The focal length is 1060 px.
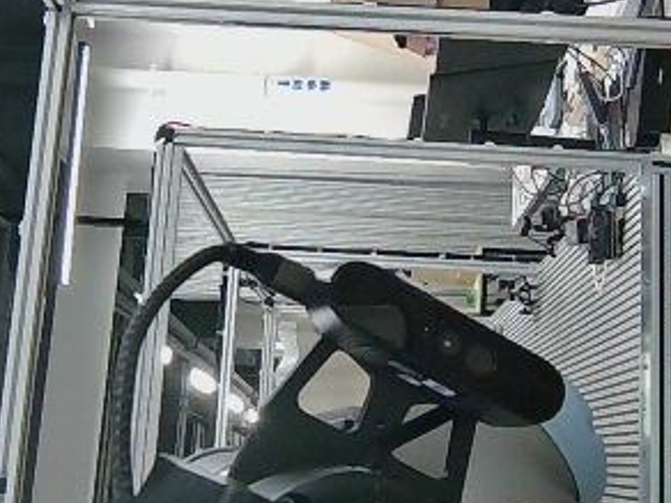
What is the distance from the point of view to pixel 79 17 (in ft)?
4.777

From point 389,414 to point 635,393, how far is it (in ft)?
5.756

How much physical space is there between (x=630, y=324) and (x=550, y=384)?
1.806 m

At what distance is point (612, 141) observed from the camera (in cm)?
226.0

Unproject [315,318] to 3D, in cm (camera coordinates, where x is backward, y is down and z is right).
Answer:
(-34.2, 2.2, -0.6)

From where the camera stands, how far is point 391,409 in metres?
0.355

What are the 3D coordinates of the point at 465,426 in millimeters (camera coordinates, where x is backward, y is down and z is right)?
(-356, 59, 44)

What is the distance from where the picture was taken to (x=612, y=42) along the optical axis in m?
1.432

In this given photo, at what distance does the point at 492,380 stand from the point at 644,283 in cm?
172.4

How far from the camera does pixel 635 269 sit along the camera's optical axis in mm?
2046

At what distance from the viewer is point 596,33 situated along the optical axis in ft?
4.679

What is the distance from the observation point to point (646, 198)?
199.8 centimetres

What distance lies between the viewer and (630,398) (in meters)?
2.040

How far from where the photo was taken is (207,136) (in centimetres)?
203.5

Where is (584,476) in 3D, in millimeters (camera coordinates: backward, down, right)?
(-445, 95, 105)
